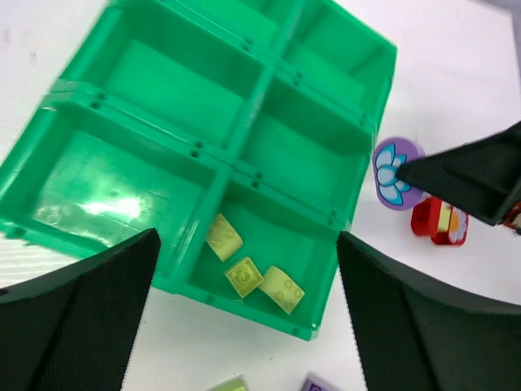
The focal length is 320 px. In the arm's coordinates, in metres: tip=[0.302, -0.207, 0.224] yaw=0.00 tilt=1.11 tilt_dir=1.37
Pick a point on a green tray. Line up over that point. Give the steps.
Green tray: pixel (163, 90)
Going straight down, the gripper lands at: (195, 245)
Error right in the image ~ -0.033 m
Error up in the image ~ 0.173 m
Image right, in the arm's axes = (cos(yaw), sin(yaw)) = (cos(0.00), sin(0.00)) = (1.000, 0.000)
Image up, in the arm's axes = (-sin(yaw), cos(yaw)) = (0.000, 1.000)
Move = error right * image right + error up * image up = -0.033 * (1.000, 0.000) + 0.173 * (0.000, 1.000) = (-0.033, 0.173) m
New position = tip + move = (0.302, -0.207) + (-0.033, 0.173) = (0.269, -0.034) m
Distance to move = sqrt((-0.033)**2 + 0.173**2) = 0.176 m
Already lined up (within 0.02 m)? 0.176 >= 0.02, so no
